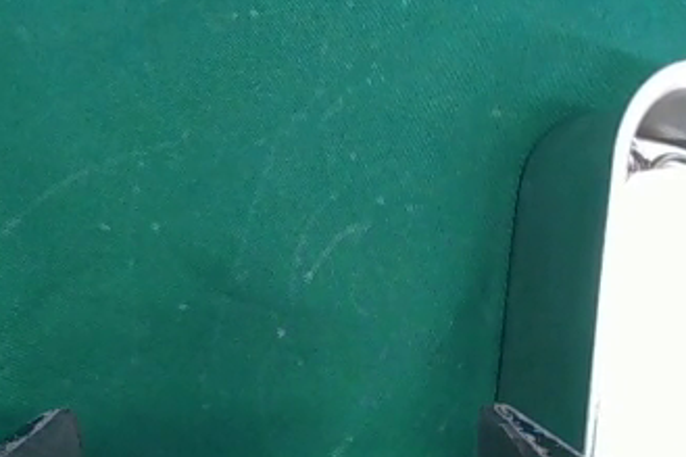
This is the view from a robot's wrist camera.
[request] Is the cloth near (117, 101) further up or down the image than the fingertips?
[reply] up
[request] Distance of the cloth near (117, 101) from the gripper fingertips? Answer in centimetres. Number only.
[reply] 8.2
